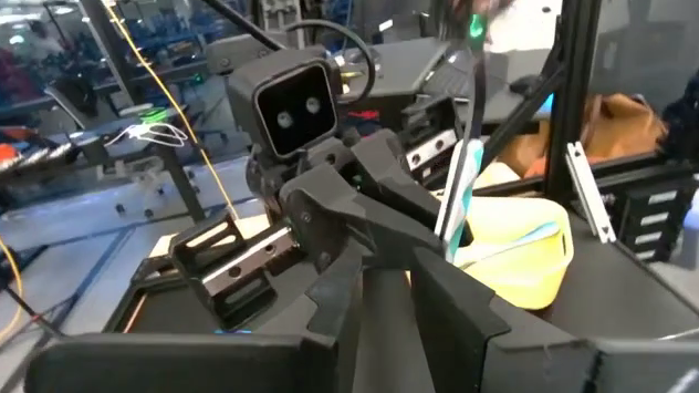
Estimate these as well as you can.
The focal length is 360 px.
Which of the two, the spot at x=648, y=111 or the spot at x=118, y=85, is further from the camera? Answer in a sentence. The spot at x=118, y=85 lies farther out.
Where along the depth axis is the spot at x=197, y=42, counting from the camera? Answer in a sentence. It's about 3.122m away.
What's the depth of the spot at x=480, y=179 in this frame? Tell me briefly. About 0.698m from the camera.
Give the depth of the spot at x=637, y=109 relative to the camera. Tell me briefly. 0.916m from the camera.
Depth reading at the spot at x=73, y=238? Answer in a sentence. Its depth is about 2.740m.
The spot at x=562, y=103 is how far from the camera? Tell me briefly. Somewhere near 0.504m.
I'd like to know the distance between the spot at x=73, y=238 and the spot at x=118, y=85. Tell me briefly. Just about 1.306m.
